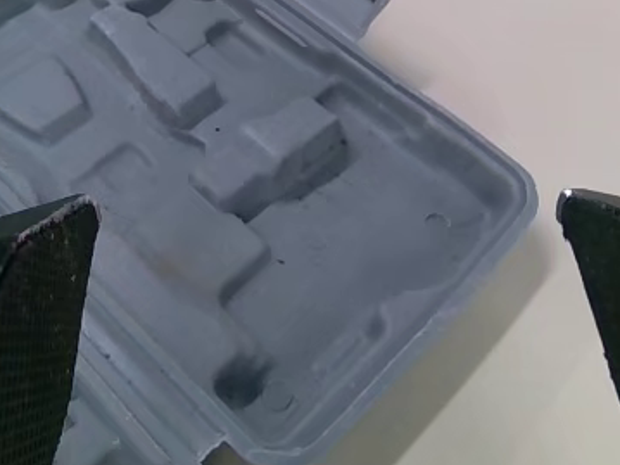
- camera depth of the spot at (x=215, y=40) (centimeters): 23.9
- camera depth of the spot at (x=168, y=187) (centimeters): 20.8
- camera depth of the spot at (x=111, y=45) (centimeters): 22.7
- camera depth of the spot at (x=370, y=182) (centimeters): 21.6
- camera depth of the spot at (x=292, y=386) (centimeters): 18.2
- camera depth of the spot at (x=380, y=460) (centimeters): 17.8
